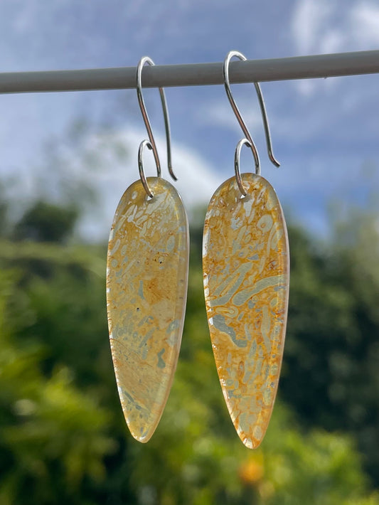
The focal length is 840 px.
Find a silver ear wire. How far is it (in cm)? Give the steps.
Location: (149, 127)
Edge pixels: (143, 56), (151, 195)
Apparent size = √((151 − 143)² + (195 − 56)²) = 139 px
Physical size ≈ 2.1 cm
Distance from the camera = focal length × physical size ÷ apparent size = 840 × 2.1 ÷ 139 = 12.7 cm
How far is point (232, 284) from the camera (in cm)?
12.2
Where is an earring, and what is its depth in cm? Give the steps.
Location: (245, 287)
Edge pixels: (239, 54), (251, 447)
Apparent size = √((251 − 239)² + (447 − 54)²) = 393 px
Physical size ≈ 5.7 cm
Distance from the camera = focal length × physical size ÷ apparent size = 840 × 5.7 ÷ 393 = 12.2 cm
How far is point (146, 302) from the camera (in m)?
0.124
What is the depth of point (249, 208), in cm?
12.2
